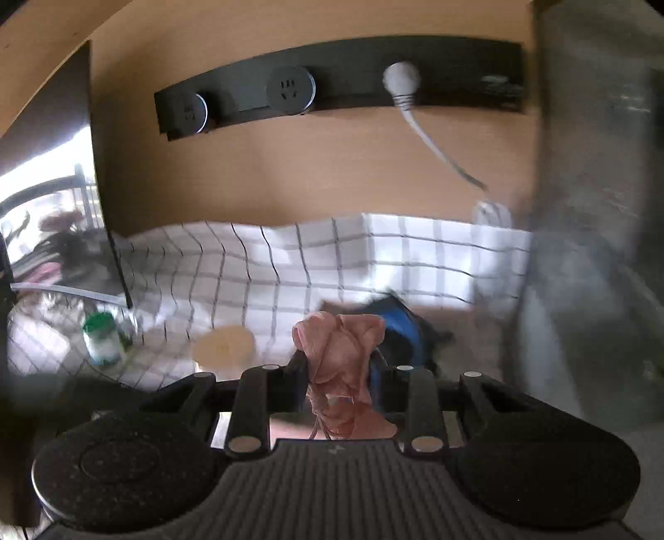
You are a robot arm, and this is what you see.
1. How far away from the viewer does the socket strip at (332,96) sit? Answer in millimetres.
300
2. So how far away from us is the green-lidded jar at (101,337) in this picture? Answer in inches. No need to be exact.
14
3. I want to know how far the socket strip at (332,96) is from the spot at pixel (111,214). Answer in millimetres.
469
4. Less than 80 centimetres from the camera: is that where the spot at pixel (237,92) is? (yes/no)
yes
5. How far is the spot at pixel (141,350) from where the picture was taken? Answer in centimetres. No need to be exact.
41
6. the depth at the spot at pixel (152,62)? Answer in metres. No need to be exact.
0.32
